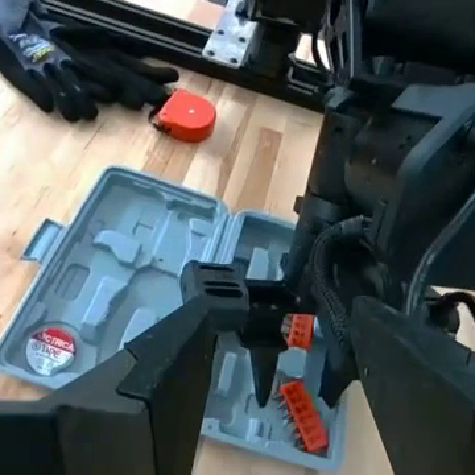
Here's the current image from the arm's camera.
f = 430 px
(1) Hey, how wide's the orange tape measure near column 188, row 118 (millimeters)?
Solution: 60 millimeters
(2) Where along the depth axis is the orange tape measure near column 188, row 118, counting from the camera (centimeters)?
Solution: 47.0 centimeters
